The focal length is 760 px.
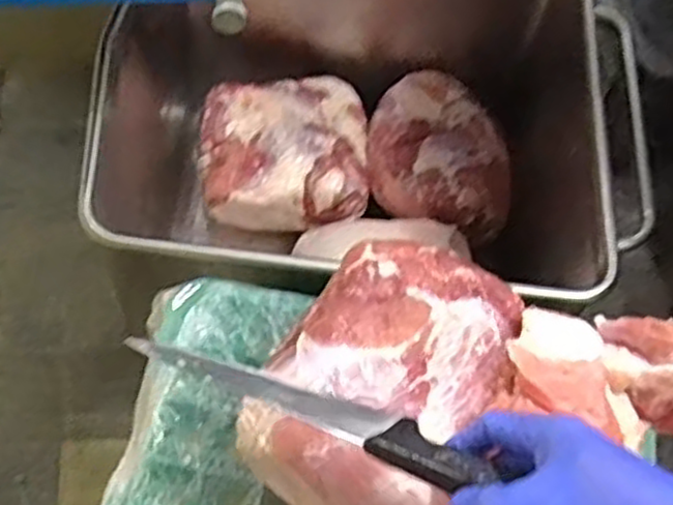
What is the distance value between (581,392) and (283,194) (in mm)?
827

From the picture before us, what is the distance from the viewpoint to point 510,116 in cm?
151.1

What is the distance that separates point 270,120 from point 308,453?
2.935ft

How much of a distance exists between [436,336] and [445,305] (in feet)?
0.105

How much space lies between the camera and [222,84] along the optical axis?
56.72 inches

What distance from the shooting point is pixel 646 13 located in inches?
58.58

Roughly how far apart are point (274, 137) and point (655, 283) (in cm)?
90.1

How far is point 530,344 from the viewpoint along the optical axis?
0.615 m

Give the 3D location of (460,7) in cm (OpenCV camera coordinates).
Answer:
(21.4, -42.6, 139.4)

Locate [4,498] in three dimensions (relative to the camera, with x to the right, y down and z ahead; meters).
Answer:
(-0.627, 0.464, 1.375)

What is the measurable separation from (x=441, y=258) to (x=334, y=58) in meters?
0.892

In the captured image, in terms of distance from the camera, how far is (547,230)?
1.558 meters

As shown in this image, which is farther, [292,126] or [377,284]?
[292,126]

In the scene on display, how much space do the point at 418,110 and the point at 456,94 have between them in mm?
76

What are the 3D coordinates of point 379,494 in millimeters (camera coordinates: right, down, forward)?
(32, 182, 568)

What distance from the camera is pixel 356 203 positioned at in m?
1.370

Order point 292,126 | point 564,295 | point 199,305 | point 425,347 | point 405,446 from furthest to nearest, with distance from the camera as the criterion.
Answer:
point 292,126, point 564,295, point 199,305, point 425,347, point 405,446

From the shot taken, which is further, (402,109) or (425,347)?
(402,109)

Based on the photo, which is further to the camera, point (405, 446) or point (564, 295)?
point (564, 295)

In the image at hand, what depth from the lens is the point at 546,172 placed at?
4.990 ft

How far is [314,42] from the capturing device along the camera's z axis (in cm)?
146.8

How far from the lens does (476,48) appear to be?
4.757ft

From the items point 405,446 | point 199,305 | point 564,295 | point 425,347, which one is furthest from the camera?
point 564,295
